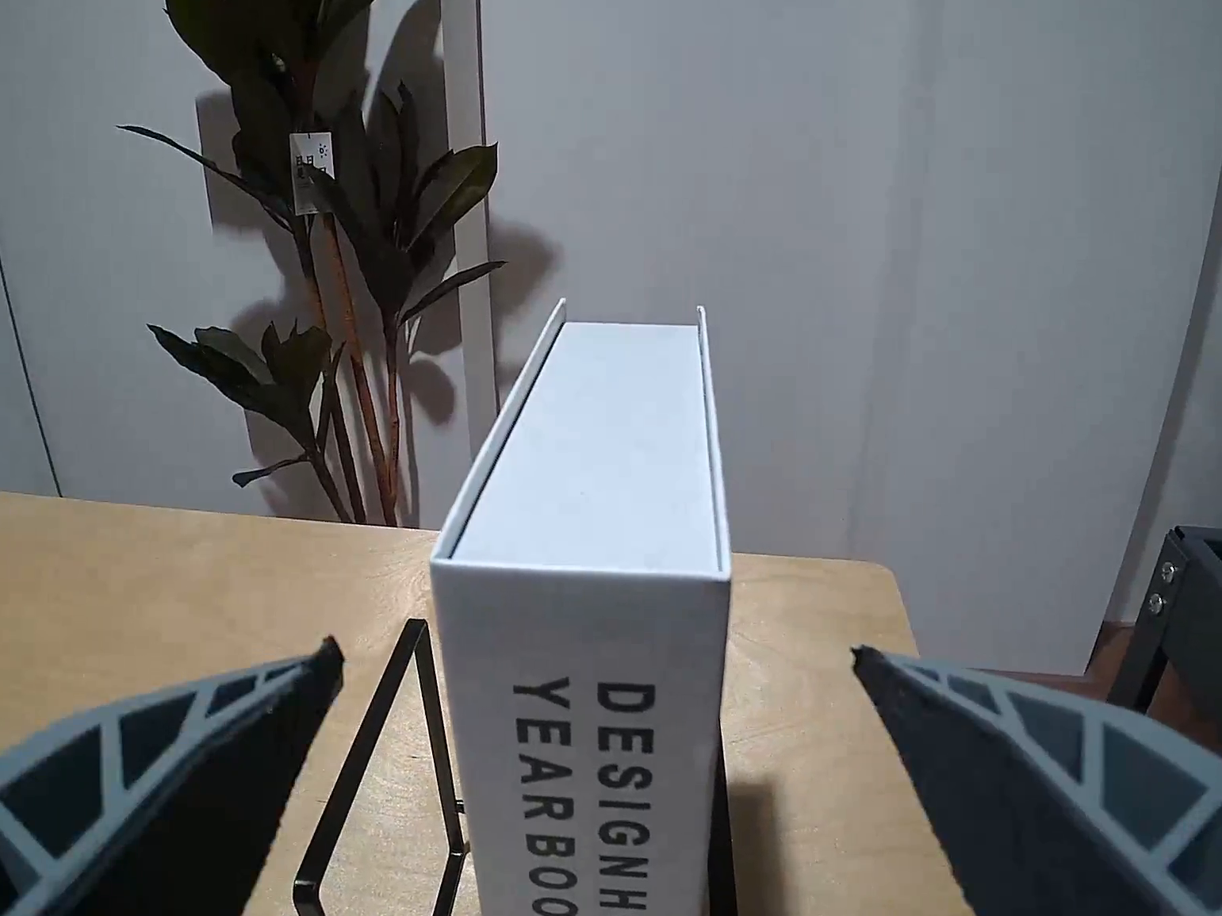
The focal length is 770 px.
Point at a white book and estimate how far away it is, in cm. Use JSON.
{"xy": [585, 536], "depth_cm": 12.7}
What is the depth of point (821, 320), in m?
1.515
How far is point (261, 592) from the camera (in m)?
0.539
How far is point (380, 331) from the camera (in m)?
1.450
